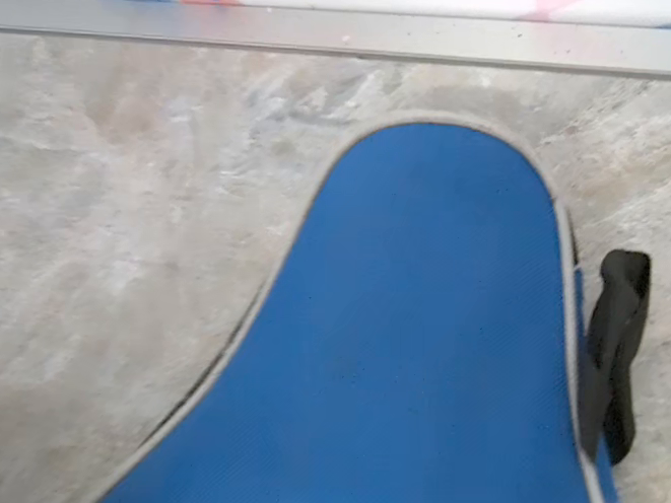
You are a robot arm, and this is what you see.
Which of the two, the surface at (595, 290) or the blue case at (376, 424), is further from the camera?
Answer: Comparing how far the surface at (595, 290) and the blue case at (376, 424) are from the camera, the farther is the surface at (595, 290).
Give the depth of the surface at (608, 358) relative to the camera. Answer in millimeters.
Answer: The z-distance from the camera to the surface at (608, 358) is 179 mm.
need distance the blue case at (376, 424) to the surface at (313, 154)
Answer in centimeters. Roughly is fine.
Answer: Going straight from the blue case at (376, 424) to the surface at (313, 154) covers 12 cm.
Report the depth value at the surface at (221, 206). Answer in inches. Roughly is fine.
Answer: The depth of the surface at (221, 206) is 11 in.
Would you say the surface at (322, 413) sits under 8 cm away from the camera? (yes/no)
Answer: No.
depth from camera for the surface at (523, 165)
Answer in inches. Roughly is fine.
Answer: The surface at (523, 165) has a depth from the camera of 8 in.
